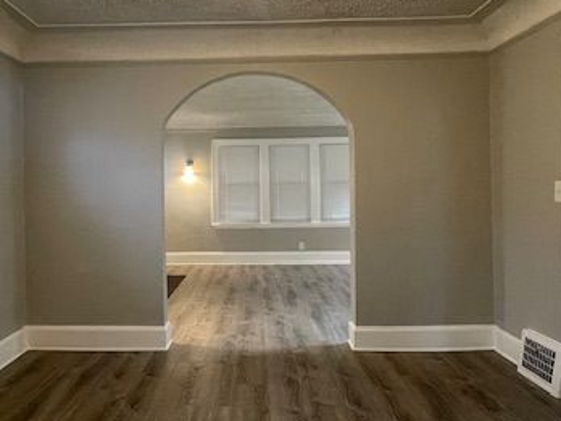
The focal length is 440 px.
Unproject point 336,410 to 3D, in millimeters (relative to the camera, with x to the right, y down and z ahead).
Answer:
(292, 1124, 2567)

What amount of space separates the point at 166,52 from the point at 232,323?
8.37 ft

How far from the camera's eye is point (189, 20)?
2.94m

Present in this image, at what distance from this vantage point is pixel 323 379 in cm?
297

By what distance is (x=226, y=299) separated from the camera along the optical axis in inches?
209

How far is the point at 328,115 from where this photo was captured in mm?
7097

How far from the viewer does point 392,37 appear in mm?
3339

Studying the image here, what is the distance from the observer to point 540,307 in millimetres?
3043

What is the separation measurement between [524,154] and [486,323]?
1.31m

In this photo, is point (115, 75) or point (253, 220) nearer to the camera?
point (115, 75)

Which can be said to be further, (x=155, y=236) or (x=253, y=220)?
(x=253, y=220)

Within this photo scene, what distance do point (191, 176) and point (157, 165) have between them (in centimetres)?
467

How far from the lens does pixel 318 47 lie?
3.29 m

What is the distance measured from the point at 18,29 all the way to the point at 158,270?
2.07 metres

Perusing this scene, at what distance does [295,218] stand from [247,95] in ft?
10.2

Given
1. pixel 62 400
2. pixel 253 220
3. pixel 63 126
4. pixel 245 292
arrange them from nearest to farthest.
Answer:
pixel 62 400
pixel 63 126
pixel 245 292
pixel 253 220

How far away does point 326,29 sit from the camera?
10.6 ft

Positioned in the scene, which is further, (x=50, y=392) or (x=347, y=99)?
(x=347, y=99)

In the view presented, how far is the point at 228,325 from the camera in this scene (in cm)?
421

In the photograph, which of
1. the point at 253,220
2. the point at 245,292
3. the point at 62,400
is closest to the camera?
the point at 62,400

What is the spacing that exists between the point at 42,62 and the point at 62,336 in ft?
6.99

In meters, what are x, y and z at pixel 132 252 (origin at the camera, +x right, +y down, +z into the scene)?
(-1.17, 0.33, 3.33)

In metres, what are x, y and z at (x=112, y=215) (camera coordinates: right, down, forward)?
(-1.33, 0.04, 3.31)
